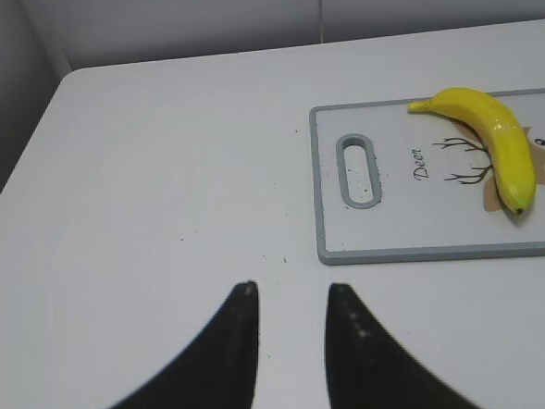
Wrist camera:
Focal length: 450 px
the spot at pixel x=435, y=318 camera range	36.0 centimeters
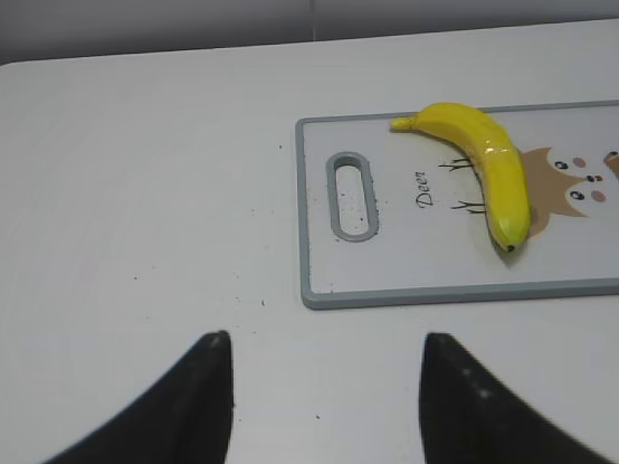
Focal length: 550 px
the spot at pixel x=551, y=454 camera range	7.4 centimeters
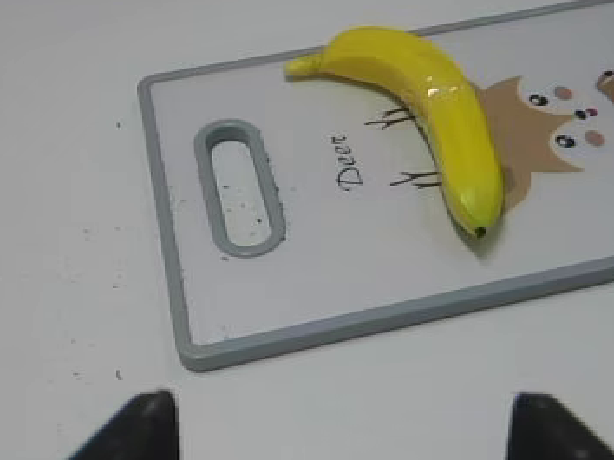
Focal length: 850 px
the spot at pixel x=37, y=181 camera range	49.0 centimeters
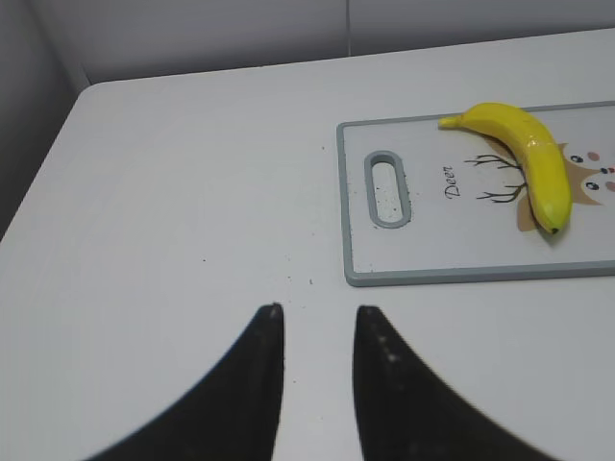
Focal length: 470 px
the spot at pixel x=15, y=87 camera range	62.4 centimeters
